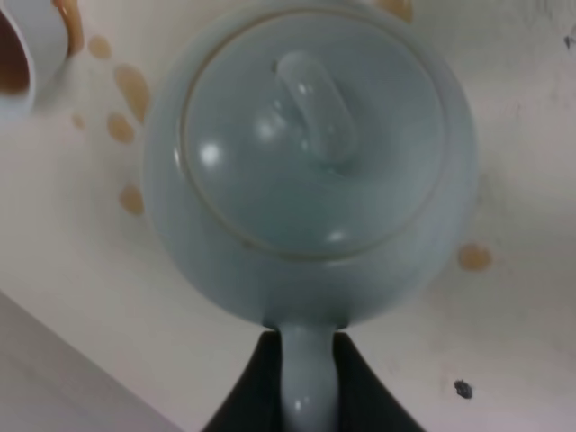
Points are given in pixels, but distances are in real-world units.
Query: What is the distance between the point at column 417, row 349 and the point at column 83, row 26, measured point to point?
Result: roughly 20.8 cm
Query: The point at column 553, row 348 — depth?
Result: The depth is 23.4 cm.
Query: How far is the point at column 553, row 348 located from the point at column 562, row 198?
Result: Around 7.4 cm, point to point.
